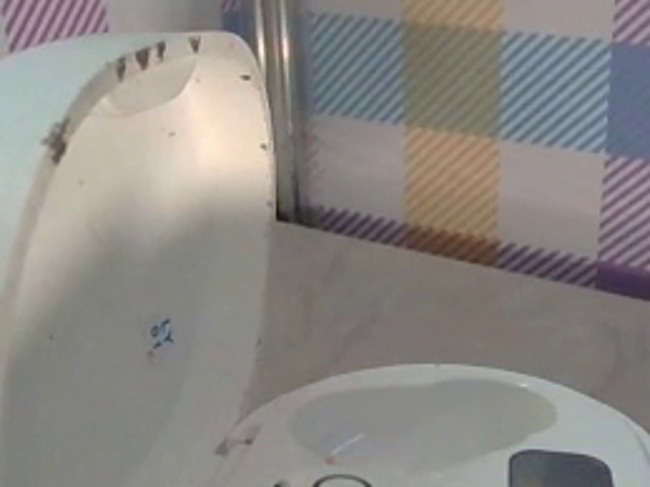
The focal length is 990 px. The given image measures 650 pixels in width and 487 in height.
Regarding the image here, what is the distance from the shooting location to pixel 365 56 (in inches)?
32.59

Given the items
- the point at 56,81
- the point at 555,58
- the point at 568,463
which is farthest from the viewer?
the point at 555,58

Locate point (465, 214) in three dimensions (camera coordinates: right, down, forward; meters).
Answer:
(0.120, -0.025, 0.831)

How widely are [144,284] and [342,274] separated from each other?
0.666m

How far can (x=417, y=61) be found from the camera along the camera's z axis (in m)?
0.802

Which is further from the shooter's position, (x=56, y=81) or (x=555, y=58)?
(x=555, y=58)

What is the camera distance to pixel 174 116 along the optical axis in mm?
83

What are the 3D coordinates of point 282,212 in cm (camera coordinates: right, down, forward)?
(-3.7, -2.8, 90.1)

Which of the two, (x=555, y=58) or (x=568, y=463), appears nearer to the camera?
(x=568, y=463)

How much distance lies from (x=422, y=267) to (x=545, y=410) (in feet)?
2.165

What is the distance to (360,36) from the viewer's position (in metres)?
0.825

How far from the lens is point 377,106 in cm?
84.1

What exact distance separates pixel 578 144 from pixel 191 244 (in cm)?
69.9

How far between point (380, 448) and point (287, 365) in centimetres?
54.6

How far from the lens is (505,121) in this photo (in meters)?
0.778

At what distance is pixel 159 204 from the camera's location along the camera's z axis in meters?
0.083

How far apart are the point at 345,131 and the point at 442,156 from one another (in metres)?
0.096

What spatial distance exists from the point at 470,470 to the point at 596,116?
0.692m

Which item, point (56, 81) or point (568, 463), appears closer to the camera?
point (56, 81)

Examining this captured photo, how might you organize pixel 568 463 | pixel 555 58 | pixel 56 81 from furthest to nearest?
pixel 555 58 → pixel 568 463 → pixel 56 81

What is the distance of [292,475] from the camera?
77 millimetres

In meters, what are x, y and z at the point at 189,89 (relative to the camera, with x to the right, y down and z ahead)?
(-0.011, -0.013, 0.084)

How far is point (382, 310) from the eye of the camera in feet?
2.264
